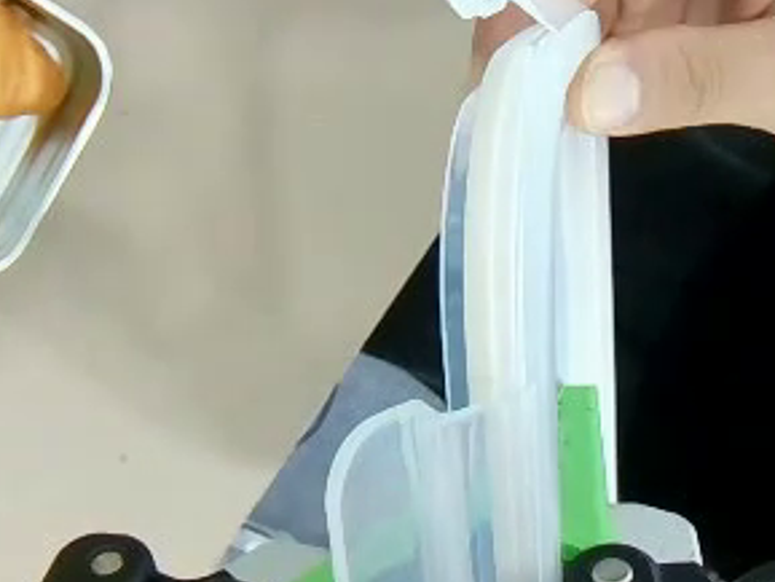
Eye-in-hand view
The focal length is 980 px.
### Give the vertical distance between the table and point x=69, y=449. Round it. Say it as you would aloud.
Zero centimetres

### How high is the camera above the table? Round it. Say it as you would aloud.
Forty-nine centimetres

